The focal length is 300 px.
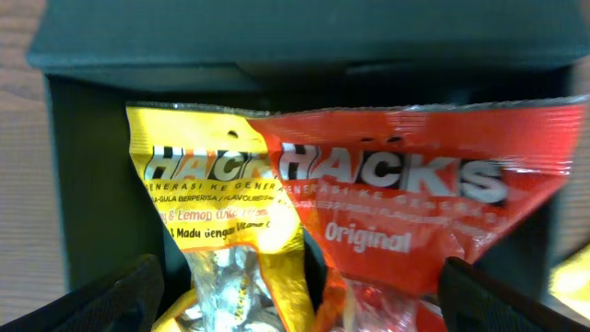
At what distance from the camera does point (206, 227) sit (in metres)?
0.138

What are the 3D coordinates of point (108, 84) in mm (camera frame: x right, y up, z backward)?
(-86, 37, -135)

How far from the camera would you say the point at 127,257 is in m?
0.166

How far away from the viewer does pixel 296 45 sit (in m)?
0.104

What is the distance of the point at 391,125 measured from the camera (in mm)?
109

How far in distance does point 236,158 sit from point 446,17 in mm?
108

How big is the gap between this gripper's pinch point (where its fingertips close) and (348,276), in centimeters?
2.1

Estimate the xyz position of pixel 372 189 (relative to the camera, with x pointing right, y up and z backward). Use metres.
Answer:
(0.028, -0.008, -0.109)

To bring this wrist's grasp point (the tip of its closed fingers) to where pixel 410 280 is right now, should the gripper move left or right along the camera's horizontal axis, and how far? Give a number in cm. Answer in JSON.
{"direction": "right", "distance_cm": 3.8}

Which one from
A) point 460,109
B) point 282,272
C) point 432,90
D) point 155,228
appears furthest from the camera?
point 155,228

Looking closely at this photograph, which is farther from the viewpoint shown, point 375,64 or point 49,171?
point 49,171

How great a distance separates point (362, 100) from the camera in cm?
16.3

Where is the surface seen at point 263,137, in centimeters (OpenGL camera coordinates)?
(-1.7, 1.4, -15.0)

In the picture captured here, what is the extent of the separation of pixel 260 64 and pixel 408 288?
0.091 m

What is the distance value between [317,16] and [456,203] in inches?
3.14

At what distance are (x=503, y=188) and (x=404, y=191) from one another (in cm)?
3.2

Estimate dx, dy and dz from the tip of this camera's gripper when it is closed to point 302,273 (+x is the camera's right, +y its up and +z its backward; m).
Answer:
(0.004, -0.030, -0.085)

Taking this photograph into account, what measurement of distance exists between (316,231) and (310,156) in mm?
31

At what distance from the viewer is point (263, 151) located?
15.3 cm

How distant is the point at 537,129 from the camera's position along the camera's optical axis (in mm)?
93

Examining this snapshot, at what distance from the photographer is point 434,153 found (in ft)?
0.358

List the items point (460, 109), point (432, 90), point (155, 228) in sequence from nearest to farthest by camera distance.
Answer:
point (460, 109) < point (432, 90) < point (155, 228)

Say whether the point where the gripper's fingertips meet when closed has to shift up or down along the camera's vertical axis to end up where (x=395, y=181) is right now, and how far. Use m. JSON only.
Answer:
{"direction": "up", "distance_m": 0.028}

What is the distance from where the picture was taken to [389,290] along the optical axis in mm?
99

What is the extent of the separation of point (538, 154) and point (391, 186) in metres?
0.047

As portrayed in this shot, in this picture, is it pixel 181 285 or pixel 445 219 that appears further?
pixel 181 285
